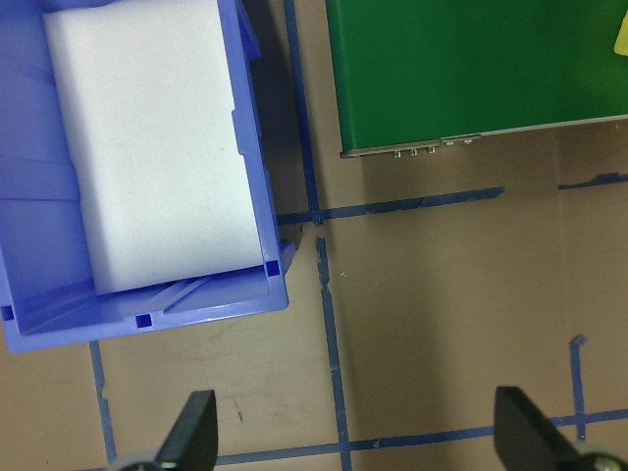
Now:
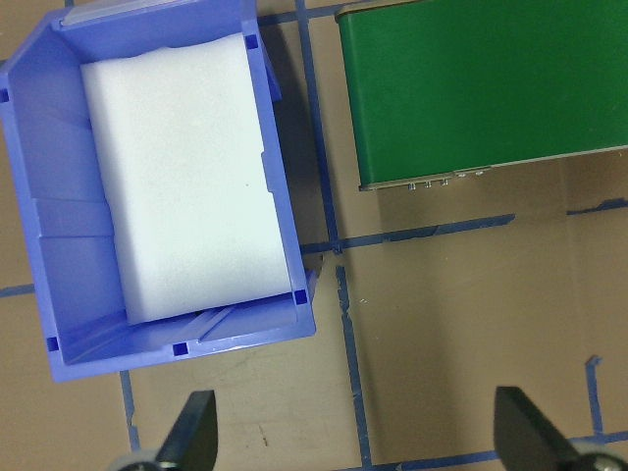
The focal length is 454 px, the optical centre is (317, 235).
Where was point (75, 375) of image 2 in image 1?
[32, 346]
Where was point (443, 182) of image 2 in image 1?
[429, 150]
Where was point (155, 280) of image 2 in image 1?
[124, 248]
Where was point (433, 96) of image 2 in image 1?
[421, 57]
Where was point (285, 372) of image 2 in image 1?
[261, 346]
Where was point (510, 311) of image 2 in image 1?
[495, 288]
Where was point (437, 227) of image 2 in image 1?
[422, 199]
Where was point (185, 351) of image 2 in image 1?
[149, 323]
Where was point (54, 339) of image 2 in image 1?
[9, 307]
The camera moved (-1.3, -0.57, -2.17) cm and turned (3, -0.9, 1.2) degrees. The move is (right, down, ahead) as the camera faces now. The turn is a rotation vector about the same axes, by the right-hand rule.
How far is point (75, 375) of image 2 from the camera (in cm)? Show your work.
Match in image 1: (32, 346)
Lens distortion: small
With the camera's turn undone = (32, 346) rotated by (-3, 0.9, -1.2) degrees = (40, 376)
Disparity in x = 40 − 75 = -35 px
Pixels from centre = 40 − 317 = -277 px
Depth = (focal length × move right − pixels from centre × move ahead) ÷ disparity = (454 × (-1.3) − (-277) × (-2.17)) ÷ (-35) = (-590.2 − 601.09) ÷ (-35) = -1191.29 ÷ (-35) = 34.0 cm
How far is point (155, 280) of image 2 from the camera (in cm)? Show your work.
Match in image 1: (124, 248)
Lens distortion: small
With the camera's turn undone = (124, 248) rotated by (-3, 0.9, -1.2) degrees = (132, 276)
Disparity in x = 132 − 155 = -23 px
Pixels from centre = 132 − 317 = -185 px
Depth = (focal length × move right − pixels from centre × move ahead) ÷ disparity = (454 × (-1.3) − (-185) × (-2.17)) ÷ (-23) = (-590.2 − 401.45) ÷ (-23) = -991.65 ÷ (-23) = 43.1 cm
